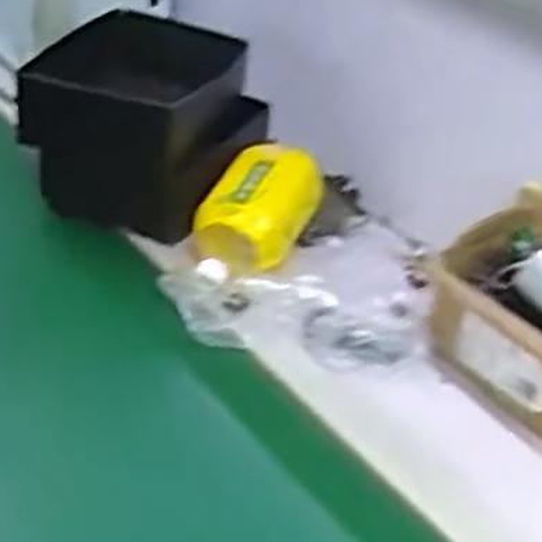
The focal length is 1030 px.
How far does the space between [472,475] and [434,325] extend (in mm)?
161

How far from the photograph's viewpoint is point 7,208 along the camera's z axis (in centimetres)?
112.4

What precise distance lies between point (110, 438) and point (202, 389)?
11.6 centimetres

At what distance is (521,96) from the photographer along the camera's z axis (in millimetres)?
1277

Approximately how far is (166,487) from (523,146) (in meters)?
0.615

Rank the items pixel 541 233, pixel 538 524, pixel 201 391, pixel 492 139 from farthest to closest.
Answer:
pixel 492 139 > pixel 201 391 > pixel 541 233 > pixel 538 524

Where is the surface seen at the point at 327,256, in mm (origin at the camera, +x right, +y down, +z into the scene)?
(64, -17, 1171)

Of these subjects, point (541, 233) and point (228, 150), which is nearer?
point (541, 233)

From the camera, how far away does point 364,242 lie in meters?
1.185

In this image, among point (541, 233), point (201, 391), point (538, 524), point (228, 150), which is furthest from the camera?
point (228, 150)

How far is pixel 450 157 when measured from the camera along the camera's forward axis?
1323mm

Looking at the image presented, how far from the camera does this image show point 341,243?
46.59 inches

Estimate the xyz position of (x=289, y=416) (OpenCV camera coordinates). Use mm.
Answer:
(18, 141, 1011)

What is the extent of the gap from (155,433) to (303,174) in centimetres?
31.7

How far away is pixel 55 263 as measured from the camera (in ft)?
3.685

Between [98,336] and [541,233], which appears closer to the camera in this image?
[541,233]

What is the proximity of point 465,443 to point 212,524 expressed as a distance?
0.832ft

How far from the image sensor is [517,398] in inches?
37.55

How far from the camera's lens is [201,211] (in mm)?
1096

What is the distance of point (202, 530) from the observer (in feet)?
3.292

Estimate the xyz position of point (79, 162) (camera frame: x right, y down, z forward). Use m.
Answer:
(-0.217, -0.123, 1.159)

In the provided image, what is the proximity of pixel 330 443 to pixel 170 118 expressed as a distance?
377mm

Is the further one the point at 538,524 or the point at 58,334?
the point at 58,334
